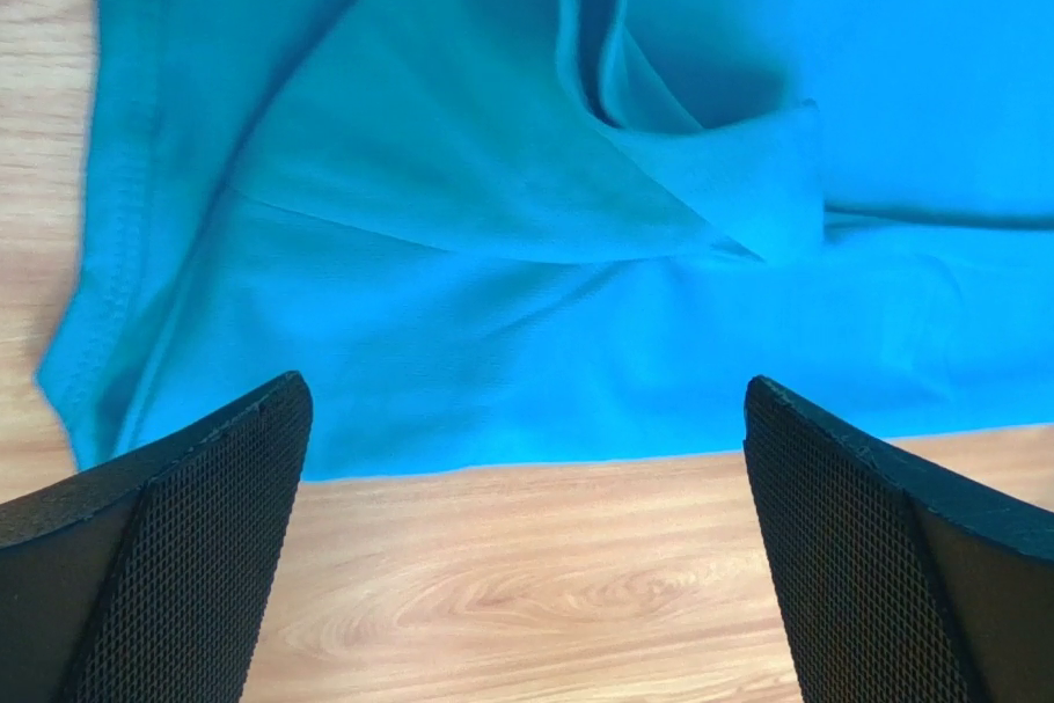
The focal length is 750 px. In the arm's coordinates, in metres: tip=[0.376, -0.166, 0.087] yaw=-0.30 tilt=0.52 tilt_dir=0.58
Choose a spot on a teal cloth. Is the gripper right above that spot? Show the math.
Teal cloth: at (578, 143)
Spot straight below the gripper: (437, 247)
Gap right in the image ≈ 0.041 m
Gap up in the image ≈ 0.026 m
Image right, in the arm's axes = (cos(yaw), sin(yaw)) = (cos(-0.30), sin(-0.30)) = (0.955, -0.296)
Image up, in the arm's axes = (-sin(yaw), cos(yaw)) = (0.296, 0.955)
Move = gap right * image right + gap up * image up = 0.041 * (0.955, -0.296) + 0.026 * (0.296, 0.955) = (0.047, 0.013) m
New position = tip + move = (0.376, -0.166) + (0.047, 0.013) = (0.423, -0.153) m
Distance to move = sqrt(0.047^2 + 0.013^2) = 0.049 m
Lined up (within 0.02 m)? 0.049 >= 0.02, so no
